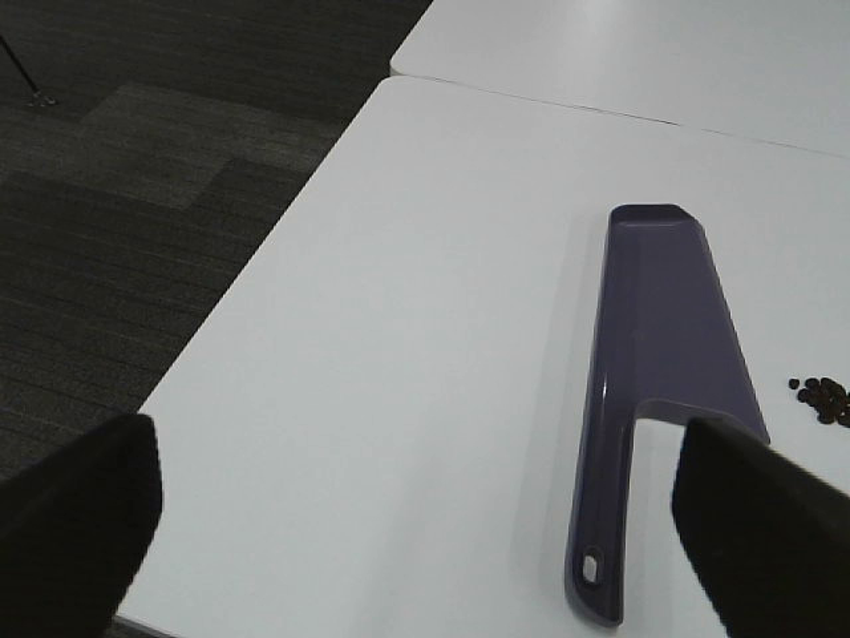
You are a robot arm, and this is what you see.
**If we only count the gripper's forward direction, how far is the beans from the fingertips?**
Still 11.0in.

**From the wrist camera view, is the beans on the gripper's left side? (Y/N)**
N

